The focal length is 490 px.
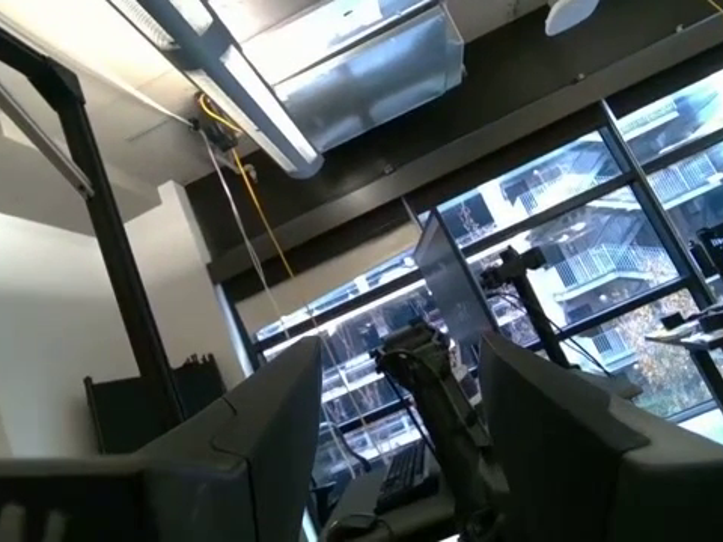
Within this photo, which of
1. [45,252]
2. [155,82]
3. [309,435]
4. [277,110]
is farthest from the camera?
[45,252]

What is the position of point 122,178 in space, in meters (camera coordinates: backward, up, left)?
(-3.491, 0.668, 1.717)

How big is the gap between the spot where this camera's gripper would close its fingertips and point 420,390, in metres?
0.538

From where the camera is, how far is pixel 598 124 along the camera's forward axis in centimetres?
355.3

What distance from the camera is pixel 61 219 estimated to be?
11.159 ft

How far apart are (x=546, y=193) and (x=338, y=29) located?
1969mm

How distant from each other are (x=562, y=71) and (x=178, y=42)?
2.950 metres

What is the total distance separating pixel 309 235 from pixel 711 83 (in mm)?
3122

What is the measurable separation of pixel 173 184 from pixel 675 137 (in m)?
3.789

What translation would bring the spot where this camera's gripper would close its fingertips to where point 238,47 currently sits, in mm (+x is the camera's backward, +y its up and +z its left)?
(-1579, 797, 437)

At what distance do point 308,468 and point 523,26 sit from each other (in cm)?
411.2

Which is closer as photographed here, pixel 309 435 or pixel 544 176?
pixel 309 435

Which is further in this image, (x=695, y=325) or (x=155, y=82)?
(x=155, y=82)

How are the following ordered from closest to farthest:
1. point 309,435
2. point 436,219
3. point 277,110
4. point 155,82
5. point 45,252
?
point 309,435
point 436,219
point 277,110
point 155,82
point 45,252

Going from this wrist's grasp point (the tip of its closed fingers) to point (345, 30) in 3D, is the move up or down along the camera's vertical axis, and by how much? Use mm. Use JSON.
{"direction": "up", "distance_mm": 1248}

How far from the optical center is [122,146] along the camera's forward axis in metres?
3.231

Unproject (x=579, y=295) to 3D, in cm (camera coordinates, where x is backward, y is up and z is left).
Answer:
(-346.9, -17.6, -155.0)

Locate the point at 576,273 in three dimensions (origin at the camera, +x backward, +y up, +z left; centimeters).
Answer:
(-349.4, -1.5, -153.9)

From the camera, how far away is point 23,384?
2.627 meters

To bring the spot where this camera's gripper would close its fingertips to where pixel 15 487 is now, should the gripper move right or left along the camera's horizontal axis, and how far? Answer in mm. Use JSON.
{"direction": "left", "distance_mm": 35}

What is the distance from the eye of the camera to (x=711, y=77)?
3499mm

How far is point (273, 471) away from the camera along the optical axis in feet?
0.220

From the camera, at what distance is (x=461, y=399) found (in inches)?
24.69

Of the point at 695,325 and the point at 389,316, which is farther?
the point at 389,316

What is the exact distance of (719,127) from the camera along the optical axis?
3.455 meters

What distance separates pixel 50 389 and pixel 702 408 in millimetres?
4056

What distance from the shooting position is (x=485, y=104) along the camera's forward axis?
11.691ft
